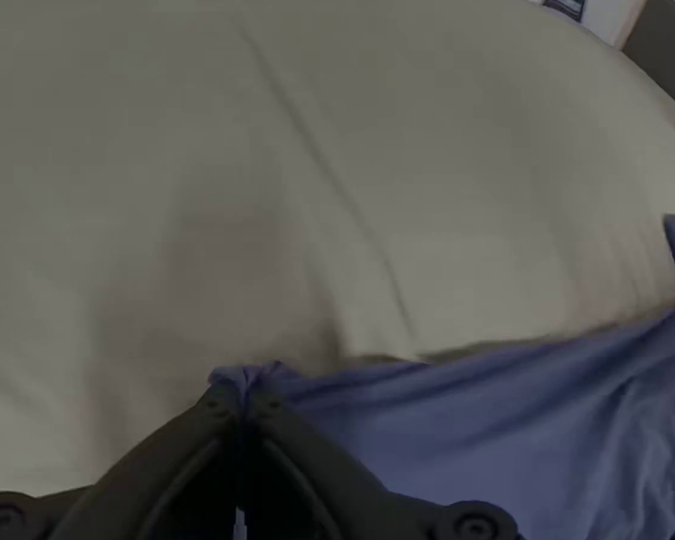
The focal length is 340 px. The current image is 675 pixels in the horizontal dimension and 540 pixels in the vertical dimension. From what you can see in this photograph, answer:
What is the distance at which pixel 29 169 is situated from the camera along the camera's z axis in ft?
0.428

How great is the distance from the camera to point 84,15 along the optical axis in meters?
0.219

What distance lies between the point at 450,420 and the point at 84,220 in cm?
21.8

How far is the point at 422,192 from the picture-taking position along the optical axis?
0.595 ft

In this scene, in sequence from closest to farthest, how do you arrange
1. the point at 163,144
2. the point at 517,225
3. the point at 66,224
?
the point at 66,224
the point at 163,144
the point at 517,225

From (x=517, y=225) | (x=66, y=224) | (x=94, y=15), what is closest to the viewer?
(x=66, y=224)

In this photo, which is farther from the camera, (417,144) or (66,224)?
(417,144)

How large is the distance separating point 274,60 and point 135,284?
0.187 metres

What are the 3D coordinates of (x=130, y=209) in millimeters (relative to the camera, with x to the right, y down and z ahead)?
(-96, -28, 137)

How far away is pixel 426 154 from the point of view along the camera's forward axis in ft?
0.647

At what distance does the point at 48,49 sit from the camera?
182 mm

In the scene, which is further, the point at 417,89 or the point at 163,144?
the point at 417,89

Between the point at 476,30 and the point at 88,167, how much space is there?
455mm

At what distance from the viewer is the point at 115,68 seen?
18.1 cm

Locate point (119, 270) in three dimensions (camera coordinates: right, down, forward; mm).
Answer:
(-93, 1, 125)

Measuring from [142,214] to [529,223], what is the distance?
0.219 m

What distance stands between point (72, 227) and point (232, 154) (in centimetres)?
9.1

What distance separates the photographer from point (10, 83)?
0.511 feet

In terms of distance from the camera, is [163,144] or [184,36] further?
[184,36]

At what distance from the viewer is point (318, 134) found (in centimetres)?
18.4

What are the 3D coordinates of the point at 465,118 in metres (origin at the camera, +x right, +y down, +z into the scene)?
(0.100, -0.107, 0.228)

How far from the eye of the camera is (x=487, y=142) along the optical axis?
22.0 cm

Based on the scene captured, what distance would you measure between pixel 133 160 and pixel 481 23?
48.7cm
